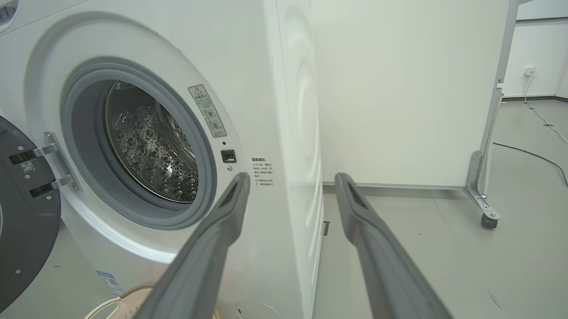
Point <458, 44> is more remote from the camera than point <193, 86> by 37.3 cm.
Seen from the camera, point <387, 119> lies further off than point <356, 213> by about 75.6 cm.
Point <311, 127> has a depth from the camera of 54.0 cm.
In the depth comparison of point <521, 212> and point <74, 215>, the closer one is point <74, 215>.
